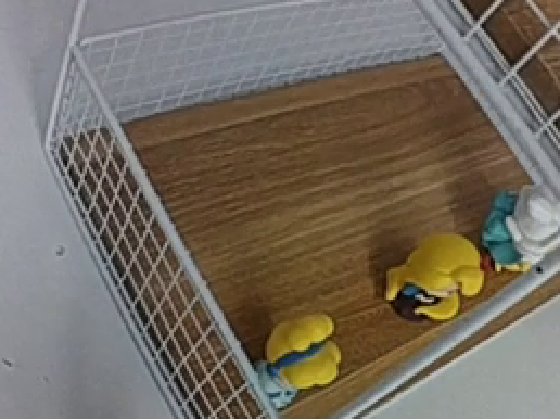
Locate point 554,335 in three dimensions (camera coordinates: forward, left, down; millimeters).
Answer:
(439, -173, 79)

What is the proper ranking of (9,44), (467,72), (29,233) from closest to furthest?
(467,72)
(29,233)
(9,44)

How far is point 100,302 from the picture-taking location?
344 mm

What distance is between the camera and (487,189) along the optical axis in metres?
0.464

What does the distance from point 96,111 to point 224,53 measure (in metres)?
0.100

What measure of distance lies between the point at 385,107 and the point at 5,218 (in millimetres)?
245

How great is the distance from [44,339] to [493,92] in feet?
0.818

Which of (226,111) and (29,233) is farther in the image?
(226,111)

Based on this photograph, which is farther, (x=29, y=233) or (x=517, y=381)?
(x=517, y=381)

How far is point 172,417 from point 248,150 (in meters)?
0.154

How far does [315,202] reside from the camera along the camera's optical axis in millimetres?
406

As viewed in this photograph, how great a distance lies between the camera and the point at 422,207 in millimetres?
433

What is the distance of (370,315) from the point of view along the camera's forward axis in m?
0.379

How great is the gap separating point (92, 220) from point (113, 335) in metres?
0.059

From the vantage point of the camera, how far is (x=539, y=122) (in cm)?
13.8

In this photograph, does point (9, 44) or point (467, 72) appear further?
point (9, 44)

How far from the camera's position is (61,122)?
1.209ft

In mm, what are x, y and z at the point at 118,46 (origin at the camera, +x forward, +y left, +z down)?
(424, 96, -96)

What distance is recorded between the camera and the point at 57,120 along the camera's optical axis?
0.362 meters

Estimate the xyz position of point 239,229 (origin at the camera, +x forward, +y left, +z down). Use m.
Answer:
(0.378, 0.020, 0.010)

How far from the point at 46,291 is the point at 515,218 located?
9.84 inches

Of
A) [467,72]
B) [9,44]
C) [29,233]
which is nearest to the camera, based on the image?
[467,72]

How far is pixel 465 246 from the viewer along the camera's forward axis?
35.7 cm
